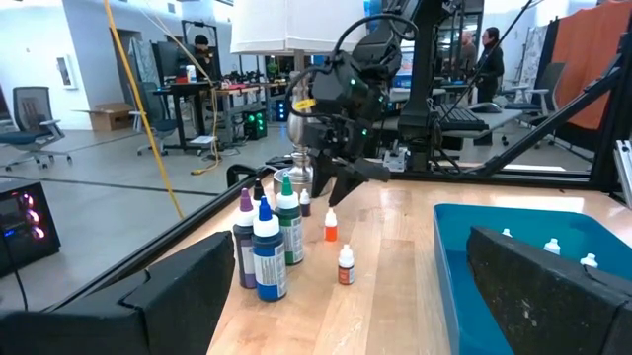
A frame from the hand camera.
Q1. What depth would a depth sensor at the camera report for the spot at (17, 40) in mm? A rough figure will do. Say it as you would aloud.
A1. four thousand six hundred fifty-four millimetres

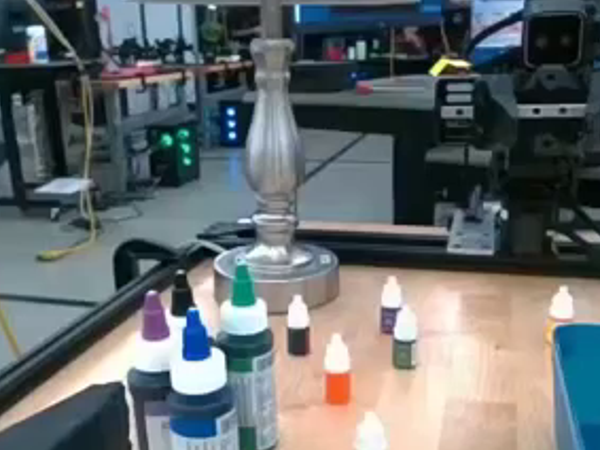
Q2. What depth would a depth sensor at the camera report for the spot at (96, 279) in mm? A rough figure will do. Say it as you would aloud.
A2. three thousand forty-three millimetres

